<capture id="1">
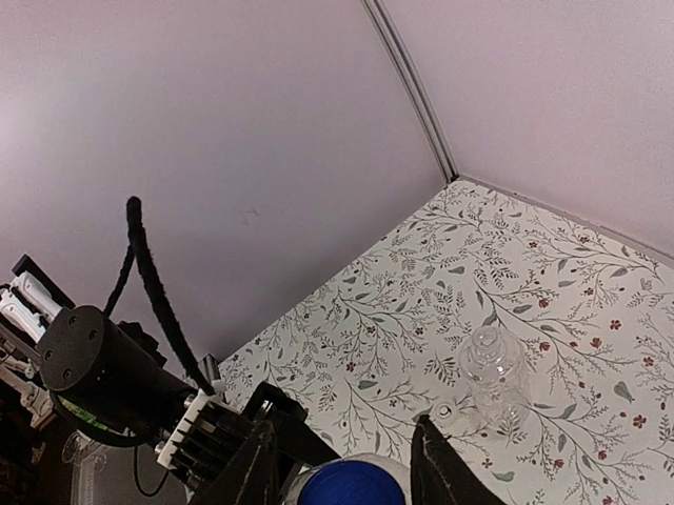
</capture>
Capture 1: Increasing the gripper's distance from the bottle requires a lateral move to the left.
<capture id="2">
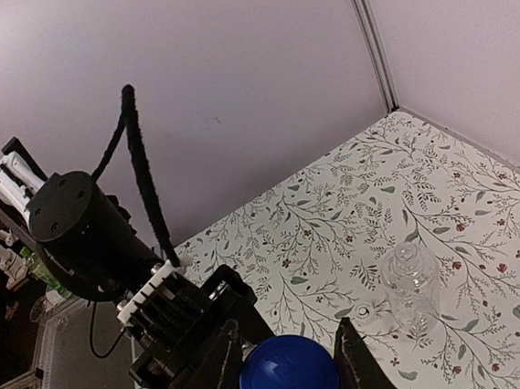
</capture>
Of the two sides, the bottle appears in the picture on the right.
